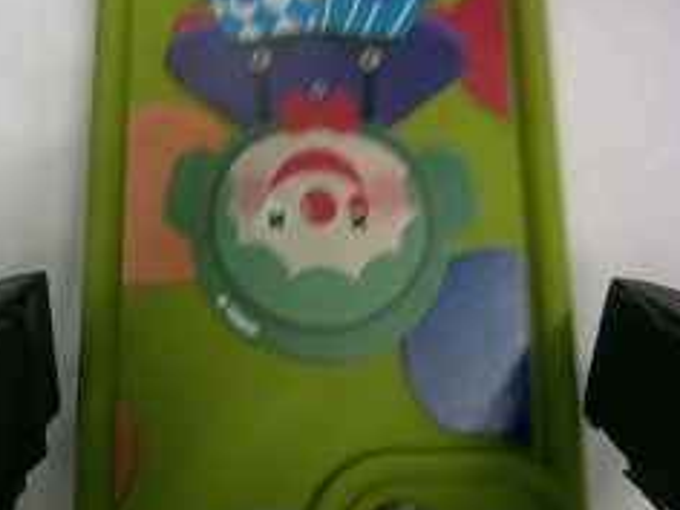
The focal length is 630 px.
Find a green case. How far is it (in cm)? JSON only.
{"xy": [329, 479], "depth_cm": 9.3}
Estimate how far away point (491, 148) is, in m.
0.102
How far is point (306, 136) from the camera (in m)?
0.102
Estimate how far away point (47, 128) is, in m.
0.115
